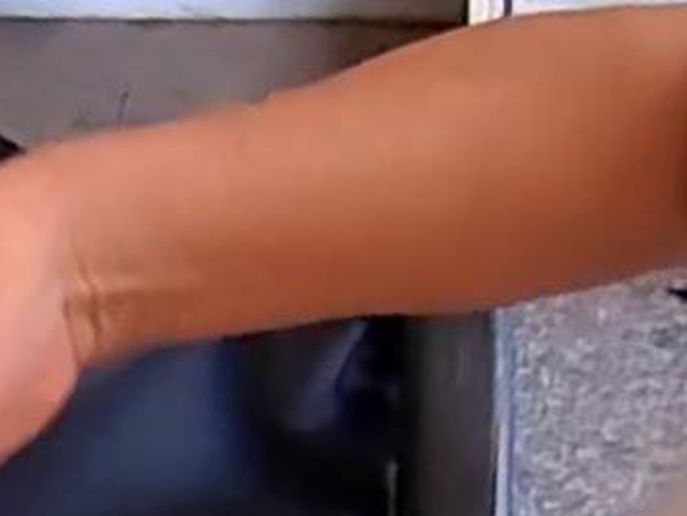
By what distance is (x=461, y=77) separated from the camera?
387 millimetres

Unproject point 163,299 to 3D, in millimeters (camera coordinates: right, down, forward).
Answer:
(-41, 9, 346)

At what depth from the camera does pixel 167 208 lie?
0.34 m

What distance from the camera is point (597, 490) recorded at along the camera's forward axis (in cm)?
149.0

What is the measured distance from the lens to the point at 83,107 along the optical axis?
193.7 cm

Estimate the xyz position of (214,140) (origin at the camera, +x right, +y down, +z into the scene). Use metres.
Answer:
(-0.030, -0.027, 0.347)

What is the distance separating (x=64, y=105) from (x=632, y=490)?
2.904 ft

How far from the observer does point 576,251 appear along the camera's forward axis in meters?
0.40

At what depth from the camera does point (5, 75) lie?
6.201ft

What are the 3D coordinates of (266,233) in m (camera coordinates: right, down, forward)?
(-0.018, -0.006, 0.353)

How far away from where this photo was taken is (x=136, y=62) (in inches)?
74.32

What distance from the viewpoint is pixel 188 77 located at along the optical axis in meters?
1.91

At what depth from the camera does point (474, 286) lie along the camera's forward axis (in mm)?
392
